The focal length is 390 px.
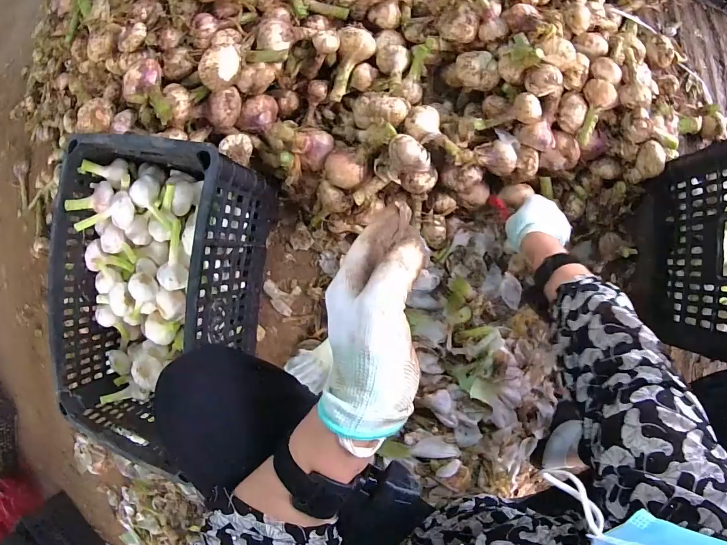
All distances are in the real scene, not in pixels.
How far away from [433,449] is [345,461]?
334mm

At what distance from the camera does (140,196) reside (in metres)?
0.499

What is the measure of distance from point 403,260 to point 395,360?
0.193 ft

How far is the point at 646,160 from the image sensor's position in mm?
433

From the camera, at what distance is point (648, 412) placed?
203mm

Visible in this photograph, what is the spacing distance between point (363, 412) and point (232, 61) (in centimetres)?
46.4

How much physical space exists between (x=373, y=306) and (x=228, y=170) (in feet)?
1.025

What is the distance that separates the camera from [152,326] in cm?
56.0

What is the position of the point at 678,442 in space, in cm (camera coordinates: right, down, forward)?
(19.6, 12.1, 17.1)

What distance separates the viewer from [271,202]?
0.607 metres

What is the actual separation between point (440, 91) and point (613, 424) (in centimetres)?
52.4

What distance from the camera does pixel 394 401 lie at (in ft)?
0.729

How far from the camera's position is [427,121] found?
1.611ft

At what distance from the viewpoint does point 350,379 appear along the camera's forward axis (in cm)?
21.8

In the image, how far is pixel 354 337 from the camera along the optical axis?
0.710 ft

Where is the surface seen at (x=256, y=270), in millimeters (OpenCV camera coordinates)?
(-177, 0, 617)

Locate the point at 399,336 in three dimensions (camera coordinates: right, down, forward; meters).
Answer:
(0.020, 0.036, 0.214)

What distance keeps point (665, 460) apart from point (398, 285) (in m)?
0.208
